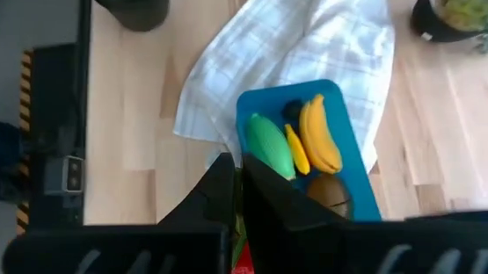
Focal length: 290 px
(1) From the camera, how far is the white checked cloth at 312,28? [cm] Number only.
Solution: 41.9
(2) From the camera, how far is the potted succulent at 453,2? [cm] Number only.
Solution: 38.1
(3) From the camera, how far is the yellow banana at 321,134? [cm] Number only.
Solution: 35.2
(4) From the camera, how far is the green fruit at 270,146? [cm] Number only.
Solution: 33.6
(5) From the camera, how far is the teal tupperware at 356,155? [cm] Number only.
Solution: 32.7
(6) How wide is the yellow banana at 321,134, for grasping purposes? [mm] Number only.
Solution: 36
